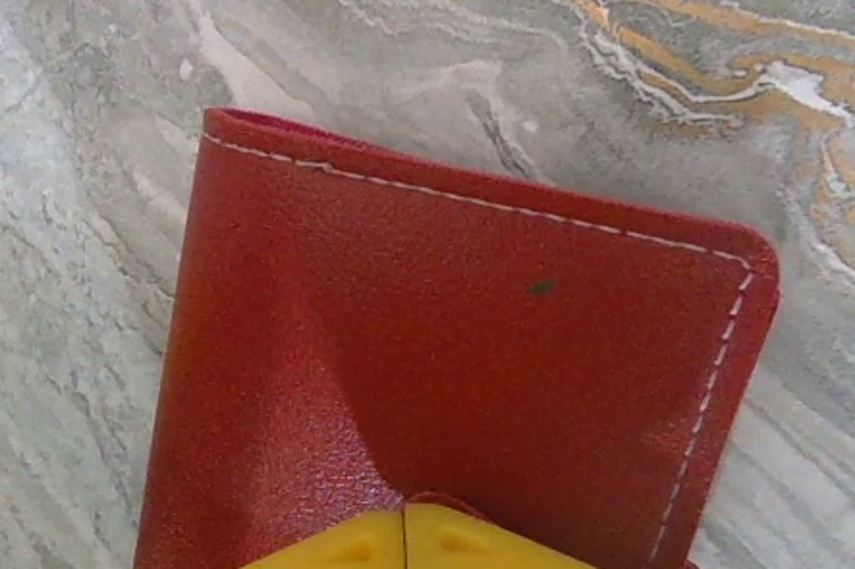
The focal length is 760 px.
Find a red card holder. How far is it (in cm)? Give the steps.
Location: (400, 326)
Endpoints: (166, 357), (722, 447)
Apparent size = sqrt((722 - 166)^2 + (447 - 357)^2) = 563 px
Actual size ≈ 7.3 cm
Depth = focal length * actual size / apparent size = 760 * 7.3 / 563 = 9.9 cm
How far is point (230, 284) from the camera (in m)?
0.10
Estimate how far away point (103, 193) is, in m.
0.12
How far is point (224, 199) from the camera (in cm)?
9.7
